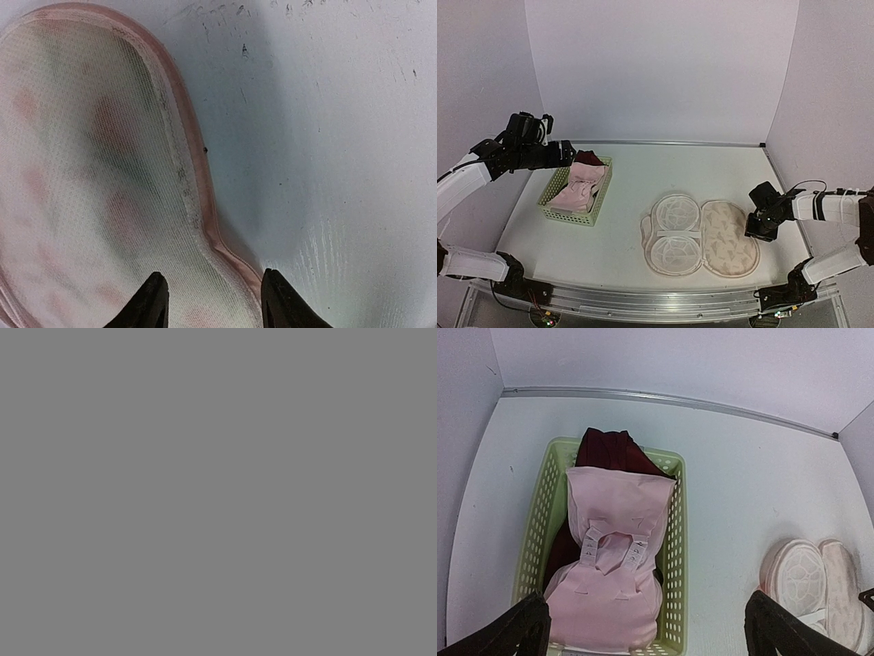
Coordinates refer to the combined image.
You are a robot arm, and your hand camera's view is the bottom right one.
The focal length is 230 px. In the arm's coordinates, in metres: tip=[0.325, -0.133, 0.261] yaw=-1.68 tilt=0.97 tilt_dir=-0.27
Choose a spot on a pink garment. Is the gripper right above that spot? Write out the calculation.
Pink garment: at (615, 554)
Spot straight below the gripper: (612, 606)
Error right in the image: about -0.001 m
Error up in the image: about 0.063 m
Image right, in the arm's axes = (cos(yaw), sin(yaw)) = (cos(-1.68), sin(-1.68)) = (-0.109, -0.994)
Image up, in the arm's axes = (-sin(yaw), cos(yaw)) = (0.994, -0.109)
Move = error right * image right + error up * image up = -0.001 * (-0.109, -0.994) + 0.063 * (0.994, -0.109) = (0.063, -0.006) m
New position = tip + move = (0.325, -0.133) + (0.063, -0.006) = (0.388, -0.139) m
Length of the move = sqrt(0.063^2 + (-0.006)^2) = 0.063 m
Lined up (within 0.02 m)? 0.063 >= 0.02, so no
